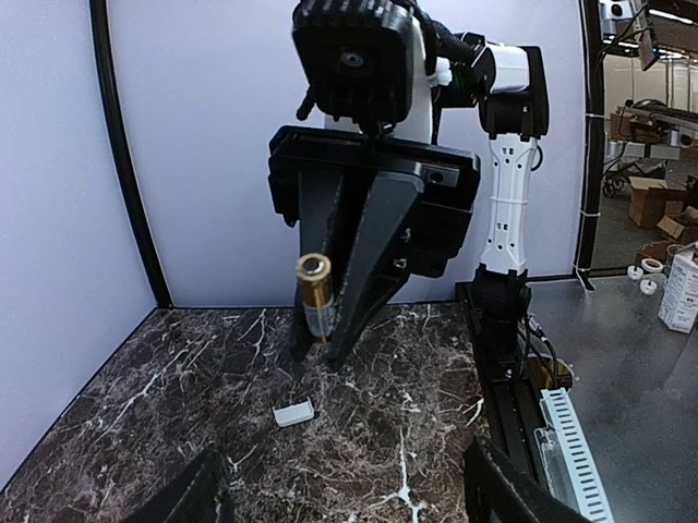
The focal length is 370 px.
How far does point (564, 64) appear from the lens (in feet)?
1.809

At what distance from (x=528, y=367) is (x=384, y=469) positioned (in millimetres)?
271

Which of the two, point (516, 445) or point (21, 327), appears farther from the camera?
point (21, 327)

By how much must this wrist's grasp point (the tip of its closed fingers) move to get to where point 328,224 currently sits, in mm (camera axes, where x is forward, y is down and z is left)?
(57, -69, 7)

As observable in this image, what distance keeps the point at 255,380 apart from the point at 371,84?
55.4cm

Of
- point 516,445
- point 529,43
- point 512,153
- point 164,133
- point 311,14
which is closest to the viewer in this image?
point 311,14

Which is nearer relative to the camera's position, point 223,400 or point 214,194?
point 223,400

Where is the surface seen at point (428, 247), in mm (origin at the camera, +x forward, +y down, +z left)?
(186, -8, -45)

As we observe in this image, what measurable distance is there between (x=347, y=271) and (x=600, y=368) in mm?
548

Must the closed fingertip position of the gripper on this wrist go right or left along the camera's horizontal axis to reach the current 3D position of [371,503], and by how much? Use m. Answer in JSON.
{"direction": "right", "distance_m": 0.033}

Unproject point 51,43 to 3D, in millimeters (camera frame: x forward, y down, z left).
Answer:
(508, -446, 584)

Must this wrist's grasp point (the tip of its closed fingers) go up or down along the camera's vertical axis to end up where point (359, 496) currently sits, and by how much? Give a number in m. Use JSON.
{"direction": "down", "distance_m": 0.215}

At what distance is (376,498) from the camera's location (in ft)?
1.209

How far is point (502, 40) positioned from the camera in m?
0.557

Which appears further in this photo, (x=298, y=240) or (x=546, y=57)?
(x=298, y=240)

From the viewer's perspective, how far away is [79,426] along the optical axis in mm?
487

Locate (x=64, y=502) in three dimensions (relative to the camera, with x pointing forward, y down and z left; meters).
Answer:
(0.348, 0.336, 0.385)

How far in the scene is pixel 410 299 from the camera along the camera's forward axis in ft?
2.708

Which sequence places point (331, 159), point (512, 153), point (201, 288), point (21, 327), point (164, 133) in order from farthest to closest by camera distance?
point (201, 288)
point (164, 133)
point (21, 327)
point (512, 153)
point (331, 159)

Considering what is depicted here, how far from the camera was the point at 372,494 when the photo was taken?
374mm

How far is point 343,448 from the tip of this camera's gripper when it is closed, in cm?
39.7

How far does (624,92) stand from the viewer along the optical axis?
3061 mm

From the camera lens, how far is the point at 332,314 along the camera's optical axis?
0.445 ft

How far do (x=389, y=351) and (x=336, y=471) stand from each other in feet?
0.810

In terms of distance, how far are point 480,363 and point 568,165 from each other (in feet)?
1.421

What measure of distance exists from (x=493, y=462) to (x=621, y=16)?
0.796 metres

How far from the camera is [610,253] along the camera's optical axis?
2.164 meters
